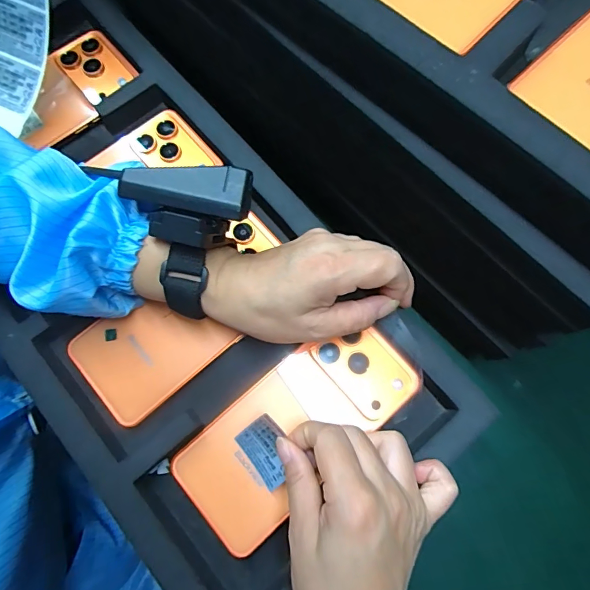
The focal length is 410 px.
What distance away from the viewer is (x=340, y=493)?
20.1 centimetres

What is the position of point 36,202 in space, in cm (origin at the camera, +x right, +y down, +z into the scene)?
(-12.9, -4.6, 20.2)

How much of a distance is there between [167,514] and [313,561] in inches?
4.41

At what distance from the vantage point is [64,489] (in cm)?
36.7

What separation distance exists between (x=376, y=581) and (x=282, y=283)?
15.3cm

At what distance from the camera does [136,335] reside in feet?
0.93

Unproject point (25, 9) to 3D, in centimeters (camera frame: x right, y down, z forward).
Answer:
(-18.5, -19.6, 27.8)

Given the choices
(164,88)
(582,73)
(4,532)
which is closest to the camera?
(582,73)

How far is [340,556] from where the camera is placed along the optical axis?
19.1cm

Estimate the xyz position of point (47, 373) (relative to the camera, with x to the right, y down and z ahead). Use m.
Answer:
(-0.160, 0.051, 0.262)

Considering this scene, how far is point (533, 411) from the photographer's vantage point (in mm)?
327

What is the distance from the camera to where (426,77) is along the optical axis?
0.18 meters

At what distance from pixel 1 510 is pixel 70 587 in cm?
15.6

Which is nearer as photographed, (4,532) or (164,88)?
(4,532)

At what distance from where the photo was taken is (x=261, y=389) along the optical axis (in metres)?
0.28

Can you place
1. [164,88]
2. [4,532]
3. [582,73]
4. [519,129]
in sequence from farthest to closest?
1. [164,88]
2. [4,532]
3. [582,73]
4. [519,129]

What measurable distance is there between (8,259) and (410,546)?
267 millimetres

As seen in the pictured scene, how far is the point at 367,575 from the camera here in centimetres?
18.9

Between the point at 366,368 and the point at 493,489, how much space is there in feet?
0.49

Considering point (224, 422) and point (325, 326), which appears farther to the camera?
point (224, 422)

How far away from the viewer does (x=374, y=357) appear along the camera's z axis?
0.28m

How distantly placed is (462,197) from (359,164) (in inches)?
3.08
